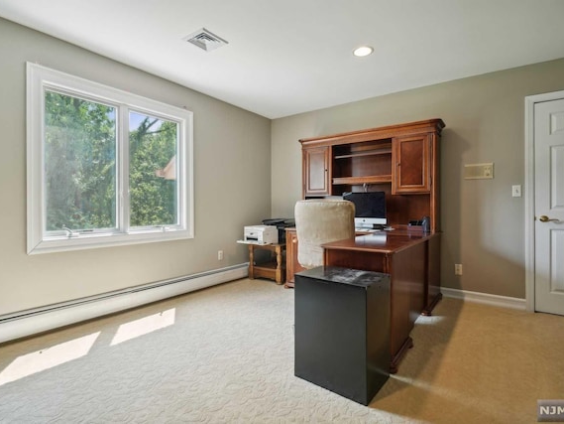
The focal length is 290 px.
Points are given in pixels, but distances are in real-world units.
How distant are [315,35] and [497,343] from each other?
292 cm

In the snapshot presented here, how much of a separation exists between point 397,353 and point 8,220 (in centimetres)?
314

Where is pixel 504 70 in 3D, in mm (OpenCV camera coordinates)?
(2380, -1511, 3229)

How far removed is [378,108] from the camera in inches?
157

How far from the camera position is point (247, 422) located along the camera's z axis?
1471 mm

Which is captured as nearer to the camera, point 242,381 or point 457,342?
point 242,381

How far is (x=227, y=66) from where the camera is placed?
10.1ft

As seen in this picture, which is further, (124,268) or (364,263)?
(124,268)

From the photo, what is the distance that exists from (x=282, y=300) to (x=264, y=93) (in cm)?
264

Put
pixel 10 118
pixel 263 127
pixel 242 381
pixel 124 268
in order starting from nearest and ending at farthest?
1. pixel 242 381
2. pixel 10 118
3. pixel 124 268
4. pixel 263 127

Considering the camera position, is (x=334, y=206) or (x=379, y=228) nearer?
(x=334, y=206)

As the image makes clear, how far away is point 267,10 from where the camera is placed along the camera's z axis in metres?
2.21

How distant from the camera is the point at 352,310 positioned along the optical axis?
165cm

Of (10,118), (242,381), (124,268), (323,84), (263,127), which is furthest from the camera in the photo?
(263,127)

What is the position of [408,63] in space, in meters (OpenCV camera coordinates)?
(1.30, -1.53, 3.07)

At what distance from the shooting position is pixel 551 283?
3.02 meters

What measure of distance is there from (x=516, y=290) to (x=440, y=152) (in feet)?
5.54

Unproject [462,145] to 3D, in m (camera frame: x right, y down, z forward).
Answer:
(2.07, -0.76, 3.44)

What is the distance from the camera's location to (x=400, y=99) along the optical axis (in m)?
3.82

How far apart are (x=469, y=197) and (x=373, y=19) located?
223 centimetres

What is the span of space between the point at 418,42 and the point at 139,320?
3648 millimetres

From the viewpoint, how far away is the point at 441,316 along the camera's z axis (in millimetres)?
2929

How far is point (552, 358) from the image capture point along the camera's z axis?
2115mm
